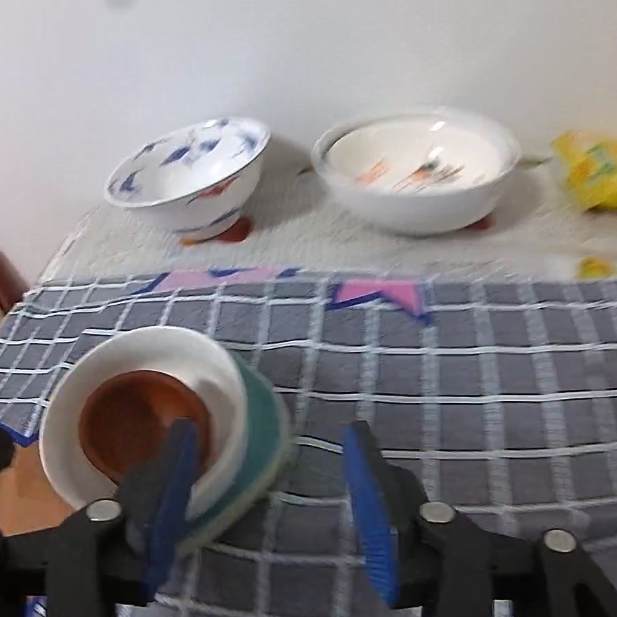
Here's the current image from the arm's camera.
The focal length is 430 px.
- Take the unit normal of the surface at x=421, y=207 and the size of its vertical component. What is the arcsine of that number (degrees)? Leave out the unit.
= 15
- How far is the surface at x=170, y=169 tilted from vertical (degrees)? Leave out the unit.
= 33
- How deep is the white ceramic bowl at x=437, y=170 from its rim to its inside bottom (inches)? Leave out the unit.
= 2
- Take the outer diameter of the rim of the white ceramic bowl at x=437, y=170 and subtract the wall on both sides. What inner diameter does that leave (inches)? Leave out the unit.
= 7
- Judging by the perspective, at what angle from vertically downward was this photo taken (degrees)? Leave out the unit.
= 44
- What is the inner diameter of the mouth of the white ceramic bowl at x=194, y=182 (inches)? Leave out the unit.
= 7
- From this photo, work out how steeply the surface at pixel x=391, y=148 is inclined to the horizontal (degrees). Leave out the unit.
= 54
